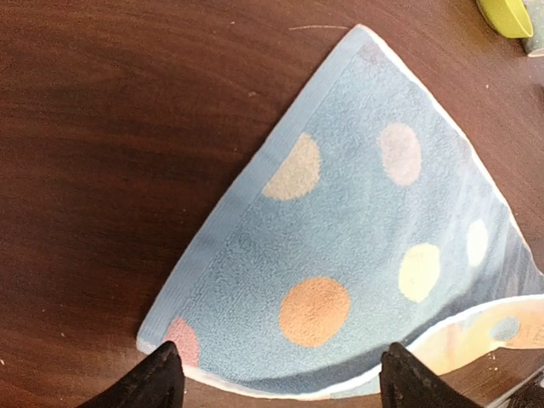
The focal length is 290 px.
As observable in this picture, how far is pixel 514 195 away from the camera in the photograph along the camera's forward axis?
0.270m

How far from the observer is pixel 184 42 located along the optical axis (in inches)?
5.36

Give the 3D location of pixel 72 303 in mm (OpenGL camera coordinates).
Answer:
(-106, -46, -116)

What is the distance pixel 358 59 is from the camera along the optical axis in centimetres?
17.8

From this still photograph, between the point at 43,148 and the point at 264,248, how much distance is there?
131 millimetres

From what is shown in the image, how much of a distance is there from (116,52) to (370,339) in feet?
0.785

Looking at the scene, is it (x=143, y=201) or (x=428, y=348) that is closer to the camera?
(x=143, y=201)

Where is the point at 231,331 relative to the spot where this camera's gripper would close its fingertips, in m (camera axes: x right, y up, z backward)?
(-0.027, -0.012, -0.052)

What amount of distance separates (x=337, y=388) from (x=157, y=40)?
9.49 inches

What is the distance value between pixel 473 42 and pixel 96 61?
0.376 meters

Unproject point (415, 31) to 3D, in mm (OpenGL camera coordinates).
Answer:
(124, 165, -206)

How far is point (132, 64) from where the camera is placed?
0.414 feet

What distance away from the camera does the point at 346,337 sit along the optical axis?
0.171 m

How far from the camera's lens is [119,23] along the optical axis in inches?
4.78

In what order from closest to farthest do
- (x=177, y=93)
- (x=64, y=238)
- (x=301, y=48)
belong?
(x=64, y=238) → (x=177, y=93) → (x=301, y=48)

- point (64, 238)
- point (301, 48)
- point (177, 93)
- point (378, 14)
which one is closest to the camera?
point (64, 238)

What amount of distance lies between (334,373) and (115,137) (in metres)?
0.193

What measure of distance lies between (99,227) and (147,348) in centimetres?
6.7

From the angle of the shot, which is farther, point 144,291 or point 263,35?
point 263,35

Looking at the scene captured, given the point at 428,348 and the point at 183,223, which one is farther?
the point at 428,348

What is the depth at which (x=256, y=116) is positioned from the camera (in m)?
0.152

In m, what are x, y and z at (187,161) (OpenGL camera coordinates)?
(-0.047, 0.026, -0.139)

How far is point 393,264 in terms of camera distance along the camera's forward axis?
0.609 feet

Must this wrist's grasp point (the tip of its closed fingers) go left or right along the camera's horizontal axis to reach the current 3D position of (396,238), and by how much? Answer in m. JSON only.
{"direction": "right", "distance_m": 0.081}

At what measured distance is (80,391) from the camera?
0.113 metres

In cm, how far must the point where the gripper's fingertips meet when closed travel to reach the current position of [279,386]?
8.0

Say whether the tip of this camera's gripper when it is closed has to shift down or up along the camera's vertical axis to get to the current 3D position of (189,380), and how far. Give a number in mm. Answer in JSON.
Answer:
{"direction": "down", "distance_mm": 42}
